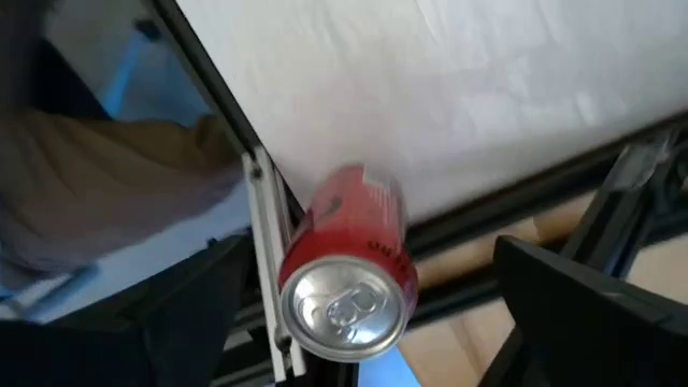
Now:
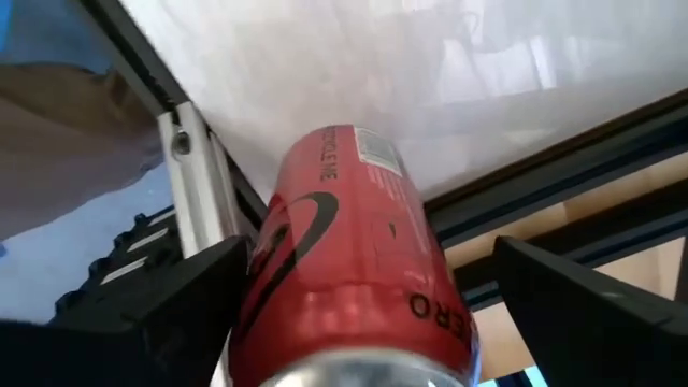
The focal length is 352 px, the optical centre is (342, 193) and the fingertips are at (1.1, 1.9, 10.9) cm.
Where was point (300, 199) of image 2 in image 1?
[326, 201]
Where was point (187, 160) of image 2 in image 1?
[260, 184]
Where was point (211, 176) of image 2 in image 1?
[274, 196]
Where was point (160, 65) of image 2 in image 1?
[247, 123]
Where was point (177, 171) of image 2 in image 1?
[253, 191]
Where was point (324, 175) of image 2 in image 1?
[339, 189]
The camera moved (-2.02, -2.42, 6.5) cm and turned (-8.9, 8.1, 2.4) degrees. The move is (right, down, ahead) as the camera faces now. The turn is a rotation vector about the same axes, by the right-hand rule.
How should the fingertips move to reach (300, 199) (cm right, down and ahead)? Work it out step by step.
Match in image 1: (326, 201)
Lens distortion: small
Corrected for the turn = (326, 201) rotated by (8.9, -8.1, -2.4) degrees = (274, 147)
Shift in y = 147 - 199 = -52 px
Pixels from centre = 147 - 193 = -46 px
Depth = (focal length * move down - pixels from centre * move ahead) / shift = (352 * (-2.42) - (-46) * 6.5) / (-52) = (-851.84 - (-299)) / (-52) = -552.84 / (-52) = 10.6 cm
Right of the camera = (x - centre x) * depth / focal length = (300 - 342) * 10.6 / 352 = -1.3 cm
Down from the camera = (y - centre y) * depth / focal length = (199 - 193) * 10.6 / 352 = 0.2 cm
From the fingertips = (right, down, depth) - fingertips = (-1.3, 0.2, 10.6) - (1.1, 1.9, 10.9) = (-2.4, -1.7, -0.3) cm
Between the fingers? maybe
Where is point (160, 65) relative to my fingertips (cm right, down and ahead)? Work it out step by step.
Match in image 1: (247, 123)
Lens distortion: small, but the parallax is too slight for a reliable depth
Estimated depth ~ 15.6 cm
Right of the camera = (x - centre x) * depth / focal length = (160 - 342) * 15.6 / 352 = -8.1 cm
Down from the camera = (y - centre y) * depth / focal length = (65 - 193) * 15.6 / 352 = -5.7 cm
From the fingertips = (right, down, depth) - fingertips = (-8.1, -5.7, 15.6) - (1.1, 1.9, 10.9) = (-9.2, -7.6, 4.7) cm
Between the fingers? no
